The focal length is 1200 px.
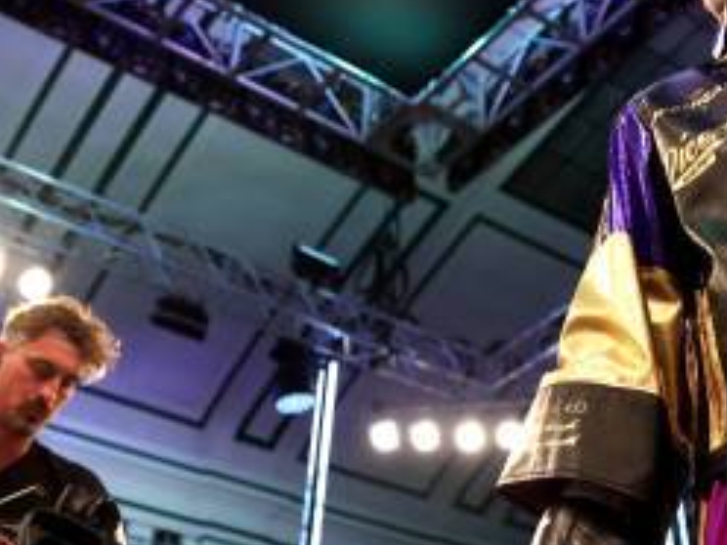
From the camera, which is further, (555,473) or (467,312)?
(467,312)

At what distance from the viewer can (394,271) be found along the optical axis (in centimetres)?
1150

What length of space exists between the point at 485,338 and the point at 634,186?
39.8 feet

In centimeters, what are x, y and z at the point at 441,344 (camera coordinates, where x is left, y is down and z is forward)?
(-75, 68, 1153)

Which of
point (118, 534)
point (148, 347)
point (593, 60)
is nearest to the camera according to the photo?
point (118, 534)

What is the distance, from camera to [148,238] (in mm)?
10378

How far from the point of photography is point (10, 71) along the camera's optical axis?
36.5 feet

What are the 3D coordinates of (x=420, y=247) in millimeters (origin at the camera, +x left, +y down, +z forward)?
(-620, -267, 12959)

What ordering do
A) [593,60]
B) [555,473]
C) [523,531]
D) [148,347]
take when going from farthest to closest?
[523,531], [148,347], [593,60], [555,473]

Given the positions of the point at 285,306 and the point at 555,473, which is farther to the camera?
the point at 285,306

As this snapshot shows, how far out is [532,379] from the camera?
38.9ft

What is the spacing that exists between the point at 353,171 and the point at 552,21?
1.92 meters

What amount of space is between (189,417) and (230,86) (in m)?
6.09

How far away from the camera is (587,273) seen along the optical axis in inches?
61.4

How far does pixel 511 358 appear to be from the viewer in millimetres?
11558

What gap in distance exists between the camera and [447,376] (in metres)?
11.4

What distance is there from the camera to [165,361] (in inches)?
533

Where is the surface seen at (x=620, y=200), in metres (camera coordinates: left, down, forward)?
(-0.36, -0.10, 1.65)

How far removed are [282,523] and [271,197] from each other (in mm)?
4386

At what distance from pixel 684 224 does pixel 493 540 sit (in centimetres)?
1511

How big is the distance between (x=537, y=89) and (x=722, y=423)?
7436 mm

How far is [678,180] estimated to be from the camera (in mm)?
1590

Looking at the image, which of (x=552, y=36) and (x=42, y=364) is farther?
(x=552, y=36)
